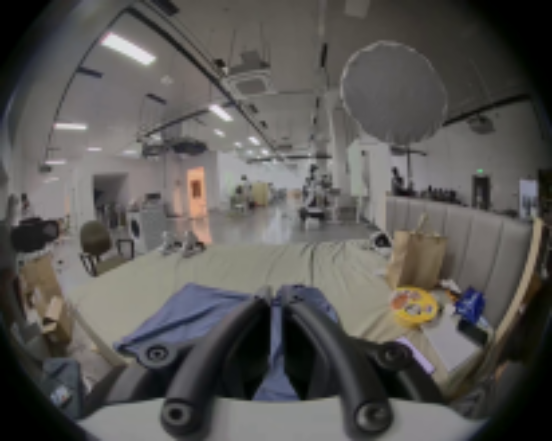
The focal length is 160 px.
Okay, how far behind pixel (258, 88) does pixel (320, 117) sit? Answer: 3.5 meters
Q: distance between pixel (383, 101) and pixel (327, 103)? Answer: 4.3 meters
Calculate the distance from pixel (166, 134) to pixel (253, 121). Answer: 4.2 meters
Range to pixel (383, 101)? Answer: 0.8 meters
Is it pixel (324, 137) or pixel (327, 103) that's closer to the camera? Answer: pixel (327, 103)
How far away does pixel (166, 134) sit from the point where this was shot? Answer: 5.8 meters
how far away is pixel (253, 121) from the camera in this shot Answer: 6.1 meters
